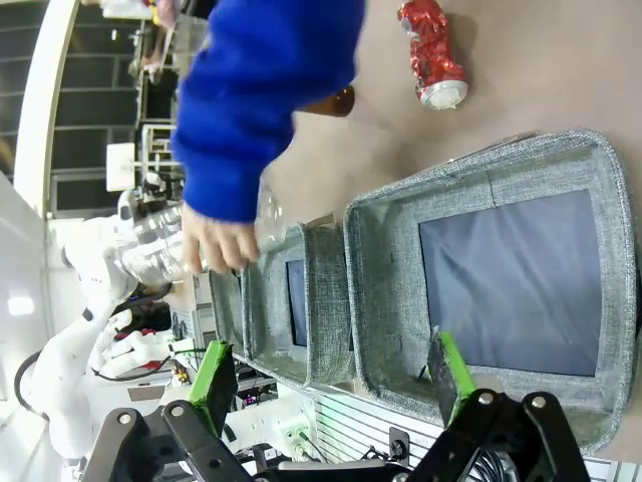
From where the camera sits, does the Can basket @ (380, 301) lie nearer than the point at (318, 431)? Answer yes or no.
=> Yes
Does the point at (152, 140) lie beyond 2.3 m of the camera? Answer yes or no.
=> Yes
What distance is the point at (610, 226) from the camera at?
=> Maybe 0.221 m.
Determine whether the point at (156, 110) is positioned farther from the camera than the point at (295, 215). Answer yes or no.
=> Yes
How much distance separates the camera from the point at (558, 210)?
=> Looks like 0.265 m.
Kindly provide the distance between the point at (152, 140) and the Can basket @ (380, 301).
=> 5.255 m or so.
